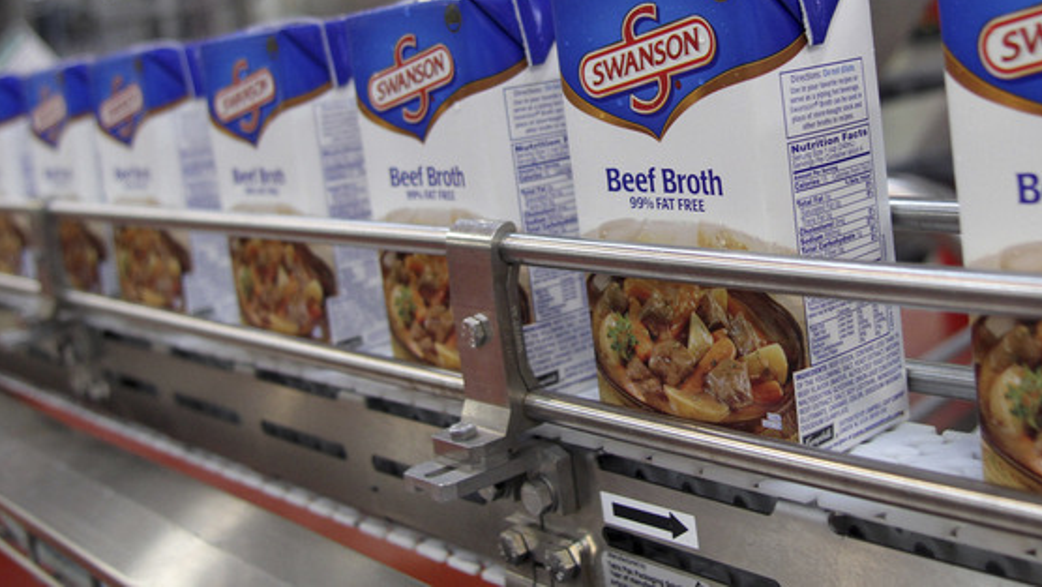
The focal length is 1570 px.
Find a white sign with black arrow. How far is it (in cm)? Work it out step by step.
Location: (649, 520)
Opposite edges: (602, 505), (696, 535)
Size in the image = sqrt((696 - 602)**2 + (535 - 505)**2) = 99 px
True size ~ 3.5 cm
Depth = focal length * true size / size in the image = 1570 * 3.5 / 99 = 55.5 cm
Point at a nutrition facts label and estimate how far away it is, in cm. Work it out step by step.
Location: (840, 233)
Opposite edges: (829, 64), (851, 439)
Size in the image = sqrt((851 - 829)**2 + (439 - 64)**2) = 376 px
True size ~ 12.4 cm
Depth = focal length * true size / size in the image = 1570 * 12.4 / 376 = 51.8 cm
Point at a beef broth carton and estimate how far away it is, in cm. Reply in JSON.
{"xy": [733, 173], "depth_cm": 50.7}
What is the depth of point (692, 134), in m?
0.52
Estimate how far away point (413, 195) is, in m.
0.63
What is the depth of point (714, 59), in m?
0.51
